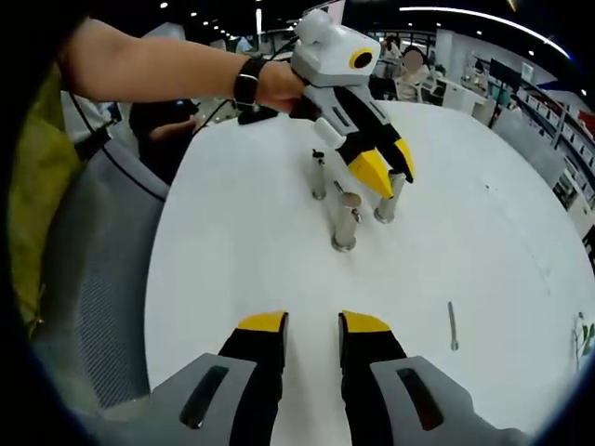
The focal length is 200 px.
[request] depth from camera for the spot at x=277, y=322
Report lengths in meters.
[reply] 0.093 meters.
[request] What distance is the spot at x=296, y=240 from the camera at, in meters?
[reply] 0.212 meters.
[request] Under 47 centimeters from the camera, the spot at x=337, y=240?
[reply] Yep.
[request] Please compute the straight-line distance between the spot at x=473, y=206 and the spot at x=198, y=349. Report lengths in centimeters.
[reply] 40.6 centimeters.
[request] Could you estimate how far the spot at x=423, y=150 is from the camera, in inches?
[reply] 13.0 inches.
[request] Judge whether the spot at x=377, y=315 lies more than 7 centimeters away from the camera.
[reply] Yep.
